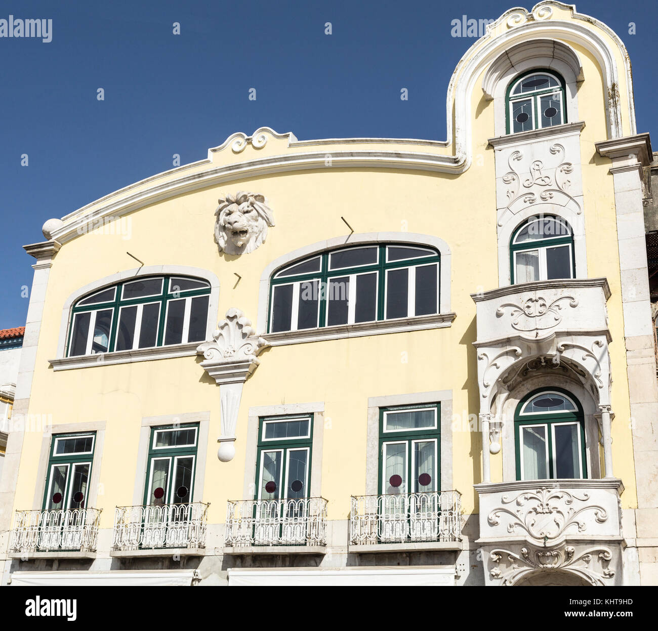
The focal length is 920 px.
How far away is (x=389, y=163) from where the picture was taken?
21500 mm

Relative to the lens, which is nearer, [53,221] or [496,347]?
[496,347]

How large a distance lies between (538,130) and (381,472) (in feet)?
26.7

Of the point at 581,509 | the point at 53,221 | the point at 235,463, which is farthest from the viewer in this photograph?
the point at 53,221

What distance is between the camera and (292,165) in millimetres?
22531

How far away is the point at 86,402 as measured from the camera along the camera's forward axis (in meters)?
22.2

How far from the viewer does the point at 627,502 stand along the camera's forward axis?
663 inches

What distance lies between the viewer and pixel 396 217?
21.0m

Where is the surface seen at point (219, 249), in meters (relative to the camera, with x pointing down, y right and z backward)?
(-1.61, -2.65, -22.44)

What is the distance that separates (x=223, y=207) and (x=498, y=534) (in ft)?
34.4

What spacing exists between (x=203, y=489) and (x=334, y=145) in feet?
28.3

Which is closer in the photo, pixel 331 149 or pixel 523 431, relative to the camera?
pixel 523 431

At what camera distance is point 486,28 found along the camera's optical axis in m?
21.6

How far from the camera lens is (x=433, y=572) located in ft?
57.3

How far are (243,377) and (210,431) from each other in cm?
140

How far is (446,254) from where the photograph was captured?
20.1 m

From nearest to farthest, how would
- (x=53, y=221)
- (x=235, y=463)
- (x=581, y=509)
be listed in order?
(x=581, y=509)
(x=235, y=463)
(x=53, y=221)

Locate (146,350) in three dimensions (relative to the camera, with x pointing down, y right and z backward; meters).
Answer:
(0.83, -4.33, -21.88)

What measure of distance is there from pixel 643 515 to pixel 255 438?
8103 mm

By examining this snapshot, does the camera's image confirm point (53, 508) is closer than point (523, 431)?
No

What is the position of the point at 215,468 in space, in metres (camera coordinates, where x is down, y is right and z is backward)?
(3.34, -2.47, -20.20)

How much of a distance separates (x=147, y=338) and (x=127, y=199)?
3.99 metres

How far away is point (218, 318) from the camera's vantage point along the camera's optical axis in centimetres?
2164
